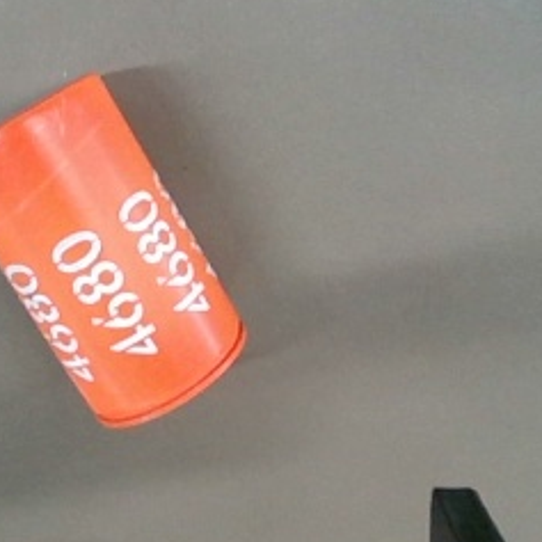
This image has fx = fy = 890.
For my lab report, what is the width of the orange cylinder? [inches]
1.8 in
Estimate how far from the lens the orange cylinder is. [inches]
8.3 in
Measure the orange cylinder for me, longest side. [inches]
3.2 in
